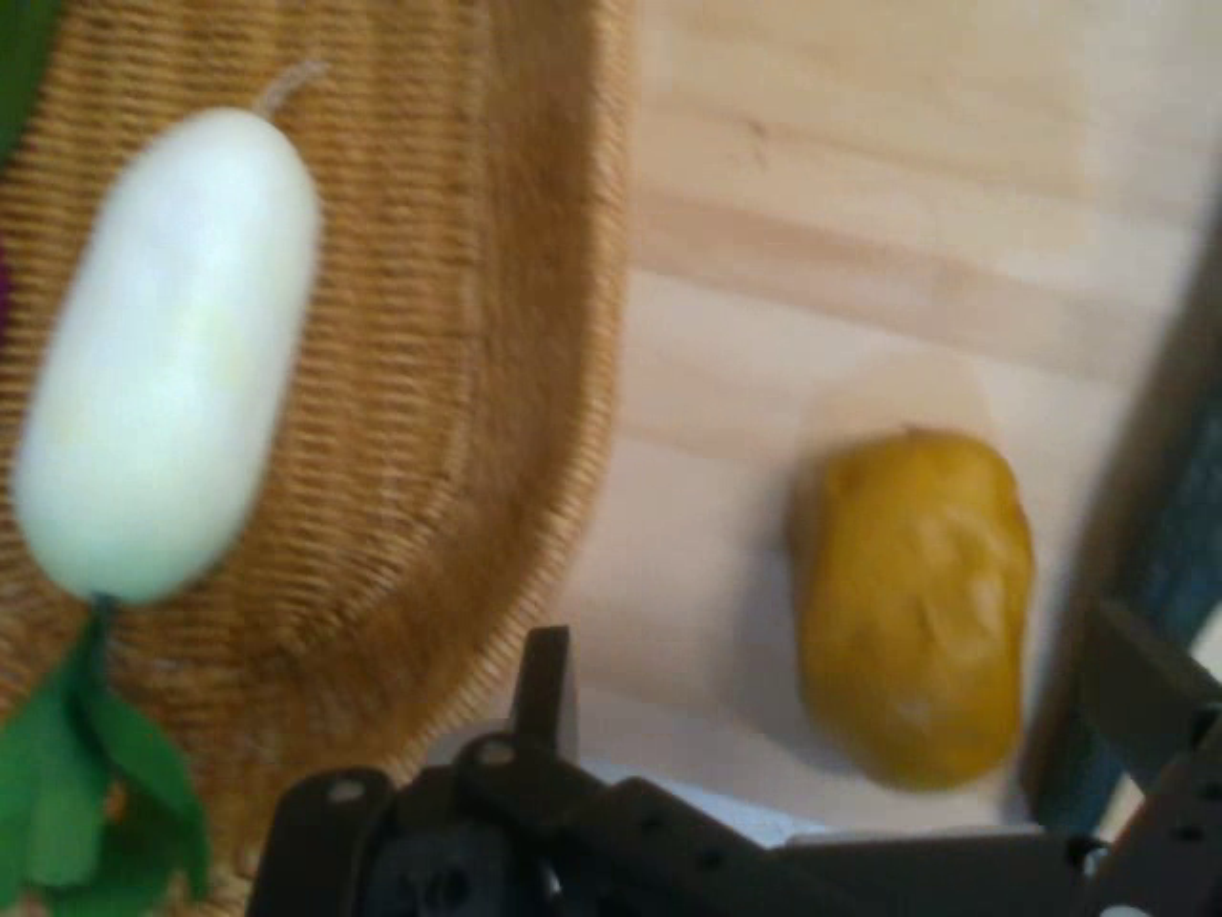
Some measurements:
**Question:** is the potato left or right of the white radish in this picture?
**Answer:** Right

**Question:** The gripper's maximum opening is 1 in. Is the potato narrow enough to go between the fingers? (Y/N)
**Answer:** N

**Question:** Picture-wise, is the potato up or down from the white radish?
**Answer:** Down

